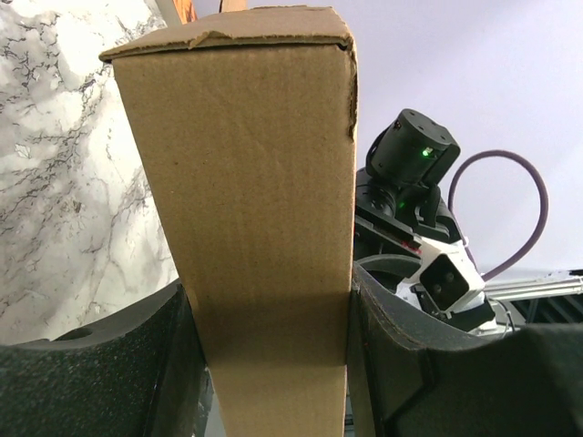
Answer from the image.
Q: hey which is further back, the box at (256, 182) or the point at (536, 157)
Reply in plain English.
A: Probably the point at (536, 157).
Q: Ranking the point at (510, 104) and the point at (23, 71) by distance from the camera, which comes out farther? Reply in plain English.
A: The point at (510, 104), by depth.
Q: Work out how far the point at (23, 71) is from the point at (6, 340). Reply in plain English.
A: It's about 0.159 m.
